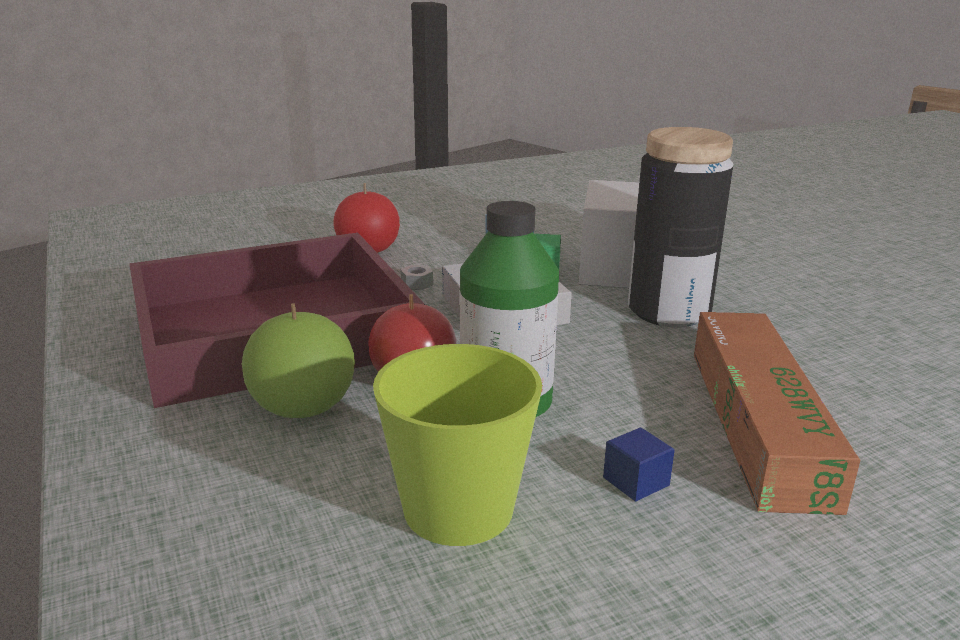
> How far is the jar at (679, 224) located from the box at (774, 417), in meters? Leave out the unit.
0.2
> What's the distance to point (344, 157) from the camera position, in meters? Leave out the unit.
4.1
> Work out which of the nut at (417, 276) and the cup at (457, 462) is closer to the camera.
cup
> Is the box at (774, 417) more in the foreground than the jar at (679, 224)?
Yes.
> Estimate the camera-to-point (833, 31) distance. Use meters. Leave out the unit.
3.4
